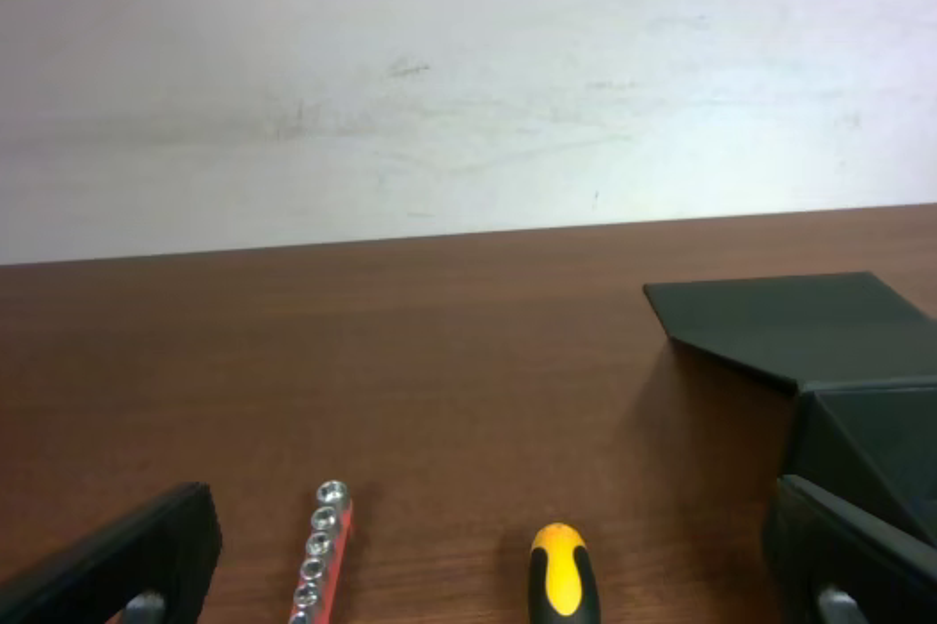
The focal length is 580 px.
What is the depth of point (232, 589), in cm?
26.9
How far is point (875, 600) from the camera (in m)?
0.07
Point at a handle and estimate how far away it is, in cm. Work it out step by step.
Location: (560, 578)
Opposite edges: (530, 573), (592, 573)
Size in pixels = 592 - 530 = 62 px
Real size ≈ 2.6 cm
Depth = focal length · real size / size in pixels = 580 · 2.6 / 62 = 24.3 cm
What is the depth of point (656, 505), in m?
0.30
